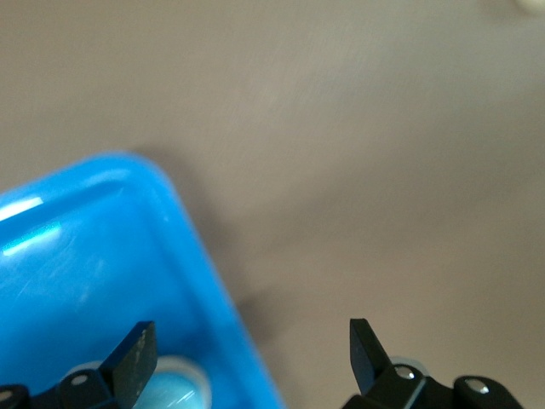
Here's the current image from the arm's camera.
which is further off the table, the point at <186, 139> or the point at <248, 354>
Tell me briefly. The point at <248, 354> is higher.
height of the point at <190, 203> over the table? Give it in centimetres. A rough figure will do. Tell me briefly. Its height is 0 cm.
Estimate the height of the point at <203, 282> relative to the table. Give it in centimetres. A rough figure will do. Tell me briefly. Its height is 3 cm.
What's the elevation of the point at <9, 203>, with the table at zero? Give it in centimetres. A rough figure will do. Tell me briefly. It's 4 cm up.
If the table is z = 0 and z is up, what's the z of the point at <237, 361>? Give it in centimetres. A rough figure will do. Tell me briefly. It's 3 cm up.
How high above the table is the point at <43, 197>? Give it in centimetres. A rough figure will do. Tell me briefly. It's 4 cm up.
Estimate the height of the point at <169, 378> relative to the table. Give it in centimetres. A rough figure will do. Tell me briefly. Its height is 3 cm.
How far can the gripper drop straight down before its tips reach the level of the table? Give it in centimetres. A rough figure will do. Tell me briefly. The drop is 9 cm.
